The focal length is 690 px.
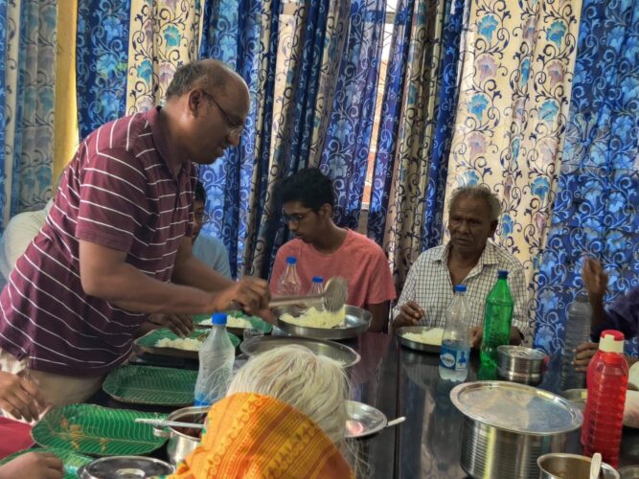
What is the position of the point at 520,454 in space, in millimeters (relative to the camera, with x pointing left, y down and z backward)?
(-492, 526, -1679)

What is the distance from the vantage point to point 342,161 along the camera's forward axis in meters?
4.26

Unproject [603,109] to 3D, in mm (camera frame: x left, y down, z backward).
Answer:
(-1669, -764, -4038)

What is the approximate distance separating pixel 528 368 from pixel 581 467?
0.97 meters

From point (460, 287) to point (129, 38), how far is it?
2.45 meters

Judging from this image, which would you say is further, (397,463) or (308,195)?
(308,195)

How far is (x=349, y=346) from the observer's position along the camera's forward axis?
285cm

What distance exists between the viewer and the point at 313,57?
13.5 ft

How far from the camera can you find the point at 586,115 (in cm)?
406

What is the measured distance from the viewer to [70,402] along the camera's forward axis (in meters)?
2.31

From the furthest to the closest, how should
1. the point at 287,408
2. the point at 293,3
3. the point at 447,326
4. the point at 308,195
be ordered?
the point at 293,3 > the point at 308,195 > the point at 447,326 > the point at 287,408

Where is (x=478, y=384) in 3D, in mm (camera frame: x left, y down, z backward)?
(-466, 425, -2012)

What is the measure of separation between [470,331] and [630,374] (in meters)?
0.64

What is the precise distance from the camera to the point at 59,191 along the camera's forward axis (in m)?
2.27

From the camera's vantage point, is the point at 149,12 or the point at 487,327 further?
the point at 149,12

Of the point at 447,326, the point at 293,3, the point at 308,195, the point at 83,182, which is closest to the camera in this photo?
the point at 83,182

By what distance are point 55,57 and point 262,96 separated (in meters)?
1.19

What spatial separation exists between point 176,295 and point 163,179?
38cm

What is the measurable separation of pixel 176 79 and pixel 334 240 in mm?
1646

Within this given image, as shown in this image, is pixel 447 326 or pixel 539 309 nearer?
pixel 447 326

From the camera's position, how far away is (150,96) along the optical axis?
414 centimetres

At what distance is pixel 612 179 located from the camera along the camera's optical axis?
13.4ft

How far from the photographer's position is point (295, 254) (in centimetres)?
378
